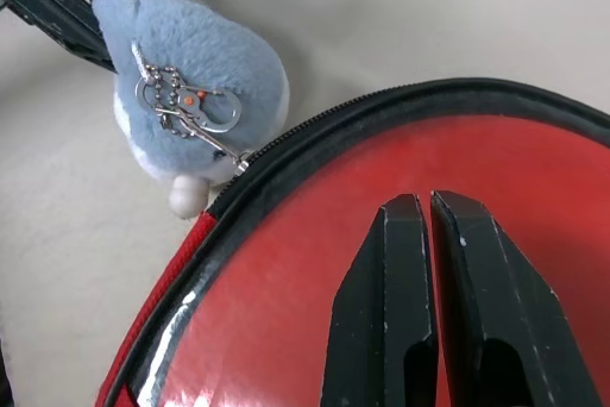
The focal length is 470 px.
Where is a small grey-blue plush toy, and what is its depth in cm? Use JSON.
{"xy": [201, 95], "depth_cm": 14.6}
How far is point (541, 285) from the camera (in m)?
0.07
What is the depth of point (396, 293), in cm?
6.7
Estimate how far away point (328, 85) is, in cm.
22.1
